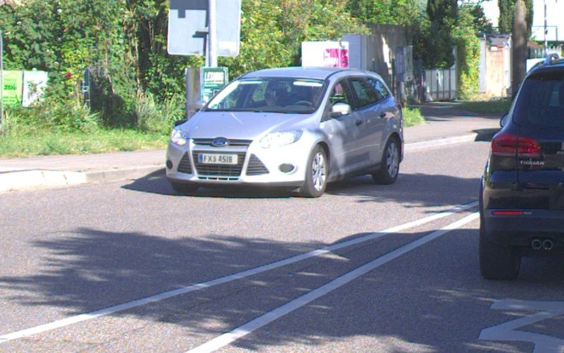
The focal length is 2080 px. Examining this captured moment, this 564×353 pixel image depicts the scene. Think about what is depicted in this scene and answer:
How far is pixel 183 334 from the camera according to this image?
1178 centimetres

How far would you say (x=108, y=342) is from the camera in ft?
37.2

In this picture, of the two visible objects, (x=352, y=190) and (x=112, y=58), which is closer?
(x=352, y=190)

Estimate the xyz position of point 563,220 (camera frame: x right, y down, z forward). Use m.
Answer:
(1.92, 0.30, 14.17)

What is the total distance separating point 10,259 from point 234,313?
3.46 metres

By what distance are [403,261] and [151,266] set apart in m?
2.01

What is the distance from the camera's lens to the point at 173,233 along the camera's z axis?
18.2m

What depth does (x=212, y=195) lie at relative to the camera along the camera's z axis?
22907 millimetres

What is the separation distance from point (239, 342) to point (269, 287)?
2807 mm

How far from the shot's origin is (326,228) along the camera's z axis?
62.5 ft

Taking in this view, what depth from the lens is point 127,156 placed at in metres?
27.8

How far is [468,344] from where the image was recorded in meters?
11.4

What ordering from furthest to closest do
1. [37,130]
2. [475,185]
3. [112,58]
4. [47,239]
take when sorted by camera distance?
1. [112,58]
2. [37,130]
3. [475,185]
4. [47,239]

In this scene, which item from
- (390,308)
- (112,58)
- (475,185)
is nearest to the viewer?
(390,308)

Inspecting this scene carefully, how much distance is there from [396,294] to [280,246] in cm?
333

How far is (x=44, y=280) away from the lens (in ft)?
47.5

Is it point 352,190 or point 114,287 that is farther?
point 352,190

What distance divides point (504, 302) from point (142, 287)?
2.46 metres

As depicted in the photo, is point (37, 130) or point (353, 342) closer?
point (353, 342)

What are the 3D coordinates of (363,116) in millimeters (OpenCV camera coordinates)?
(952, -695, 24231)

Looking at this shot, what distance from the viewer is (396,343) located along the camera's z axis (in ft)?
37.6

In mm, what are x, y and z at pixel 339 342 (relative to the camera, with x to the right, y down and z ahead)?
(319, 909, 11490)

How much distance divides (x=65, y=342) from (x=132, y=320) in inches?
41.8
